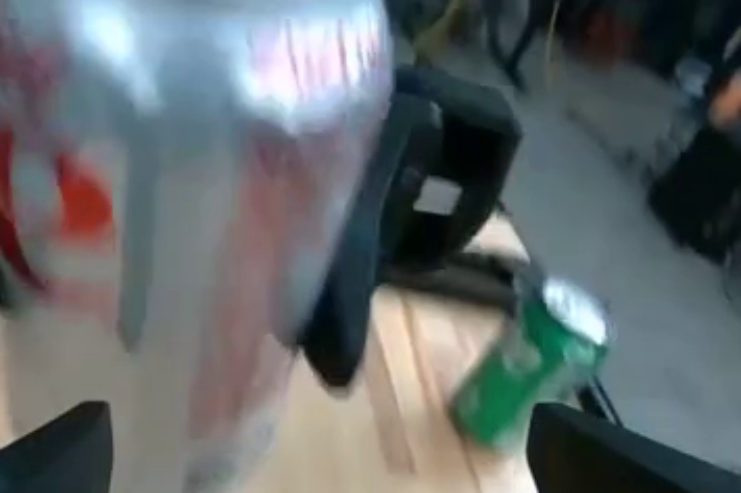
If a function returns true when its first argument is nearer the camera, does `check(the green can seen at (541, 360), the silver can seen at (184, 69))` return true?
no
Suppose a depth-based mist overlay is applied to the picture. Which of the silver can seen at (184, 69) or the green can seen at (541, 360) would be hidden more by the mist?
the green can
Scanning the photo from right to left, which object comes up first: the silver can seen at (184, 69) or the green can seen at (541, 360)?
the green can
